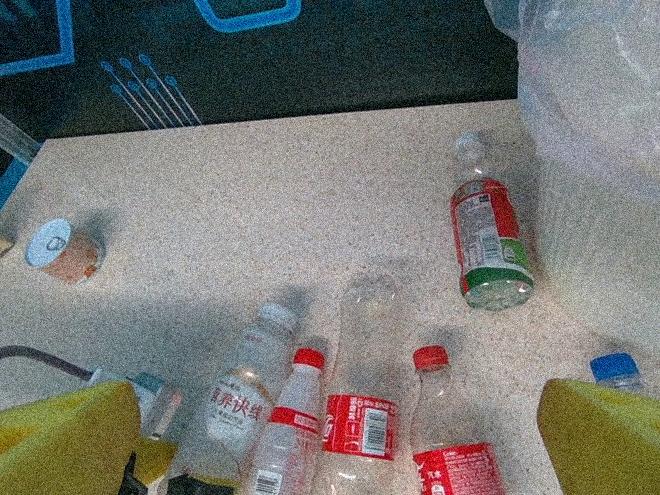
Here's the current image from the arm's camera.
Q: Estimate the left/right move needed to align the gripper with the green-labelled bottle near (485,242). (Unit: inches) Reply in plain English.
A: The side offset from the fingertips to the green-labelled bottle near (485,242) works out to 5.3 inches to the right.
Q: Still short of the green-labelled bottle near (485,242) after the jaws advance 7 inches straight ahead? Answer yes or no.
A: yes
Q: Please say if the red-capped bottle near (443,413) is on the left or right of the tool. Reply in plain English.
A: Relative to the gripper, the red-capped bottle near (443,413) is on the right.
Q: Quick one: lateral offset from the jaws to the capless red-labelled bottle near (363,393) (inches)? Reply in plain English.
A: The off-center distance of the capless red-labelled bottle near (363,393) from the gripper centerline is 1.0 inches to the right.
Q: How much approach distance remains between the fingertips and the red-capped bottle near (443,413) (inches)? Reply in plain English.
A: Projected onto the approach axis, the distance from the fingertips to the red-capped bottle near (443,413) comes to 6.5 inches.
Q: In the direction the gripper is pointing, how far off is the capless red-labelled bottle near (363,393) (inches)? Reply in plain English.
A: The capless red-labelled bottle near (363,393) lies ahead of the gripper tips, along the gripper axis, by 7.2 inches.
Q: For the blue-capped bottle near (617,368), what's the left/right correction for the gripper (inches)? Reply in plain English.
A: Taken left-right from the claw, the blue-capped bottle near (617,368) is located 8.6 inches to the right.
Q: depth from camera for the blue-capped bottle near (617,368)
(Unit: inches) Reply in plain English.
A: Along the camera's viewing axis, the blue-capped bottle near (617,368) is 12.1 inches out.
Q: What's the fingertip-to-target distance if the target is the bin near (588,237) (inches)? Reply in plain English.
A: Distance from the fingertips to the bin near (588,237): 9.1 inches.
